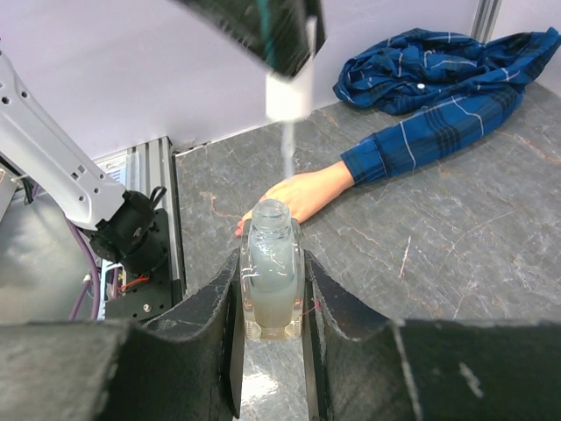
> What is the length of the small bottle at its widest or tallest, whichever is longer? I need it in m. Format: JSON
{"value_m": 0.048}
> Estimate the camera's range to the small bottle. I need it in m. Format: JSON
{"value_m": 0.108}
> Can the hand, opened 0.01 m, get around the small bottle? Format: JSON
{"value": false}
